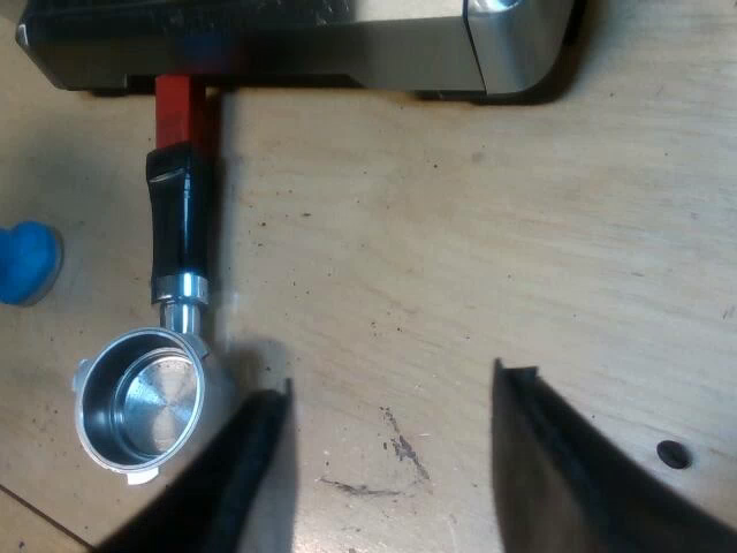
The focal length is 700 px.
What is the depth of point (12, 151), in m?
0.48
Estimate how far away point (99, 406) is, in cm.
29.6
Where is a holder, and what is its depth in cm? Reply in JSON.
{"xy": [143, 398], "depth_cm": 30.4}
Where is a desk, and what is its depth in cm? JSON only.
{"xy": [461, 229], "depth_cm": 28.1}
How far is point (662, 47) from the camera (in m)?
0.27
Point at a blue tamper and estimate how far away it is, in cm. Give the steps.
Location: (24, 262)
Edges: (32, 221), (32, 304)
Span in pixels = 304 − 221 = 83 px
True span ≈ 4.9 cm
Depth = focal length × true span / span in pixels = 700 × 4.9 / 83 = 41.3 cm
